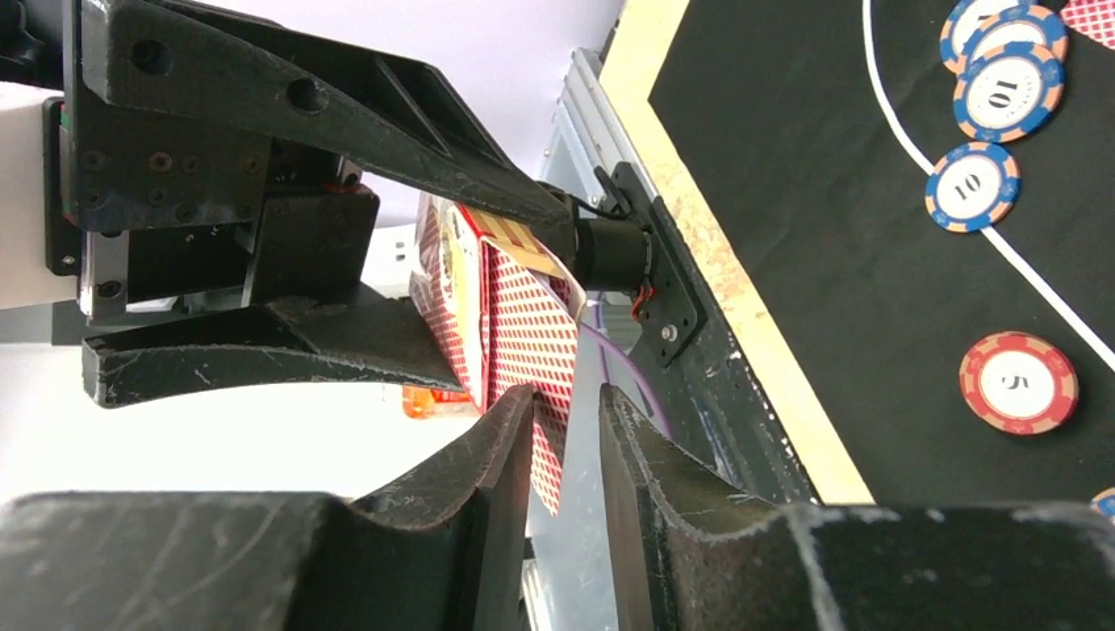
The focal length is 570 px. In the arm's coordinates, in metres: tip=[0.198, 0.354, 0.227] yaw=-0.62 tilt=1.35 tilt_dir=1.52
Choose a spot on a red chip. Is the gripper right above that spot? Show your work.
Red chip: pixel (1019, 388)
Going straight down, the gripper lands at: (560, 424)
Gap right in the image ≈ -0.002 m
Gap up in the image ≈ 0.012 m
Image right, in the arm's axes = (cos(yaw), sin(yaw)) = (cos(-0.62), sin(-0.62)) = (0.814, -0.581)
Image up, in the arm's axes = (-sin(yaw), cos(yaw)) = (0.581, 0.814)
Move = gap right * image right + gap up * image up = -0.002 * (0.814, -0.581) + 0.012 * (0.581, 0.814) = (0.005, 0.011) m
Goal = tip + move = (0.198, 0.354) + (0.005, 0.011) = (0.203, 0.365) m
Length of the move = sqrt(0.005^2 + 0.011^2) = 0.012 m
Lined up (within 0.02 m)? 0.012 < 0.02, so yes
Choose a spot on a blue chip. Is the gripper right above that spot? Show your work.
Blue chip: pixel (1009, 92)
Going straight down, the gripper lands at: (560, 424)
Gap right in the image ≈ 0.008 m
Gap up in the image ≈ 0.133 m
Image right, in the arm's axes = (cos(yaw), sin(yaw)) = (cos(-0.62), sin(-0.62)) = (0.814, -0.581)
Image up, in the arm's axes = (-sin(yaw), cos(yaw)) = (0.581, 0.814)
Move = gap right * image right + gap up * image up = 0.008 * (0.814, -0.581) + 0.133 * (0.581, 0.814) = (0.084, 0.104) m
Goal = tip + move = (0.198, 0.354) + (0.084, 0.104) = (0.282, 0.458) m
Length of the move = sqrt(0.084^2 + 0.104^2) = 0.134 m
Lined up (within 0.02 m)? 0.134 >= 0.02, so no
